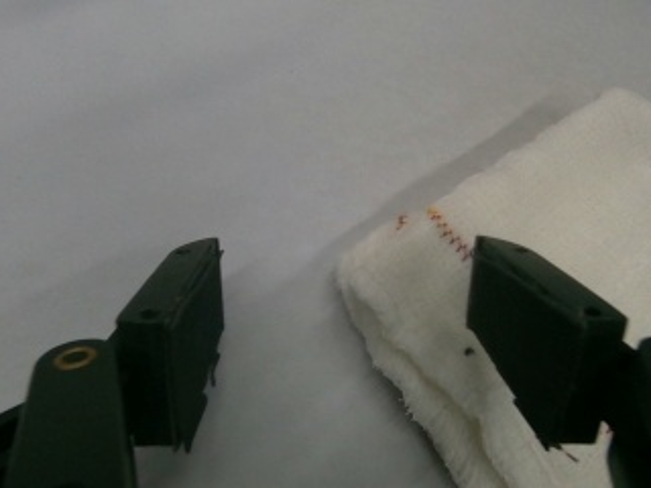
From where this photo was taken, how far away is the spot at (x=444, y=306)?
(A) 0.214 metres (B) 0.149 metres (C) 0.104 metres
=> C
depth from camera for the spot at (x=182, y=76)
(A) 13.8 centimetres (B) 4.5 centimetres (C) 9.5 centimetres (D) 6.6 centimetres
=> A
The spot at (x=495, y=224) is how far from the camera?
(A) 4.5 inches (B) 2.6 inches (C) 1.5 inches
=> A
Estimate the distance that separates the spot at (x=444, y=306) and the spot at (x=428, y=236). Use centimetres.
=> 2.1 centimetres
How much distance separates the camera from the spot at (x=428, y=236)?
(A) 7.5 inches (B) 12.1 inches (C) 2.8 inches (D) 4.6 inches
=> D
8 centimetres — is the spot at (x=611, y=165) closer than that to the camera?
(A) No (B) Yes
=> A
